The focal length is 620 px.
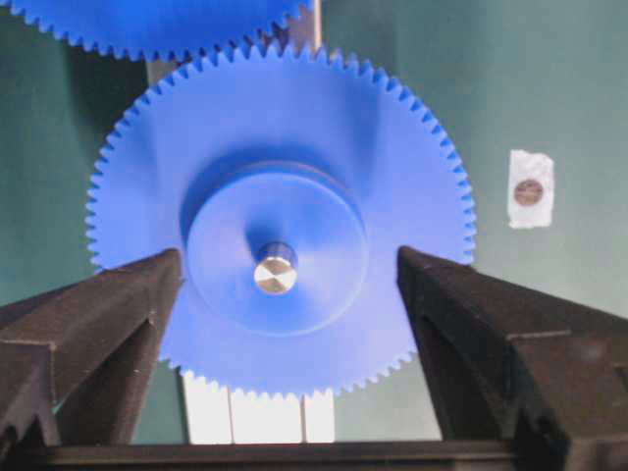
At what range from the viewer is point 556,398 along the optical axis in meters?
0.087

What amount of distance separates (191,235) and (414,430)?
16.1 cm

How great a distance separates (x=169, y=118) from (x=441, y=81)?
0.362 ft

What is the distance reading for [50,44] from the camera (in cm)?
24.1

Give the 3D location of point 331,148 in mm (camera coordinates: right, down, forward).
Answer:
(9, -25, 191)

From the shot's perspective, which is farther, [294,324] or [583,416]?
[294,324]

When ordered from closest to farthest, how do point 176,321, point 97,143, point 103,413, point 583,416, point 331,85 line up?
point 583,416
point 103,413
point 331,85
point 176,321
point 97,143

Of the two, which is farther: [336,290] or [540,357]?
[336,290]

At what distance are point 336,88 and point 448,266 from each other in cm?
7.2

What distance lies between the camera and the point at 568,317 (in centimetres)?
10.3

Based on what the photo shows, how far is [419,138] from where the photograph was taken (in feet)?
0.628

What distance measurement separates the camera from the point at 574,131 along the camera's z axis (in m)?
0.247

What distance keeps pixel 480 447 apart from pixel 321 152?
4.63 inches

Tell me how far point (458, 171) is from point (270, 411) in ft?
0.480

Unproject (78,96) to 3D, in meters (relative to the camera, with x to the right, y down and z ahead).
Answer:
(-0.089, -0.054, 0.247)

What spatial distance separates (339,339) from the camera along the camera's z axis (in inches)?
8.36

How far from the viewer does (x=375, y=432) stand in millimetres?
292

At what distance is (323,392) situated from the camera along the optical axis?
223mm

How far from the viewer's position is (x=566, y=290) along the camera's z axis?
269 mm

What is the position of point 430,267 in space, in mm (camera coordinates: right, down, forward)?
(28, 8, 137)

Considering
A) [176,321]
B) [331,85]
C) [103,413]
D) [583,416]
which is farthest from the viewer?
[176,321]

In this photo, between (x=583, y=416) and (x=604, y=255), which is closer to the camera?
(x=583, y=416)

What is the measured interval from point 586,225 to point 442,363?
0.156 meters
